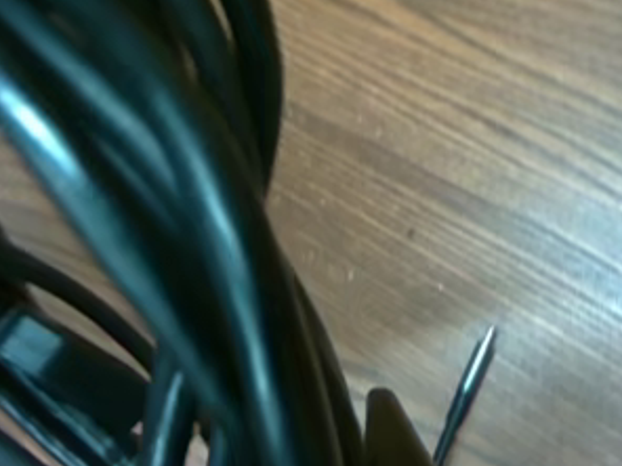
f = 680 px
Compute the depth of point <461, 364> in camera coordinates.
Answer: 29.8 centimeters.
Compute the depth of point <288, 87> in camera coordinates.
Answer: 35.2 centimeters.
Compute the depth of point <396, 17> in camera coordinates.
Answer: 33.5 centimeters.
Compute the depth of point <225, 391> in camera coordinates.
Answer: 6.9 centimeters.
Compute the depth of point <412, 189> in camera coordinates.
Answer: 31.8 centimeters.
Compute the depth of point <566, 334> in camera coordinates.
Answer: 28.4 centimeters.
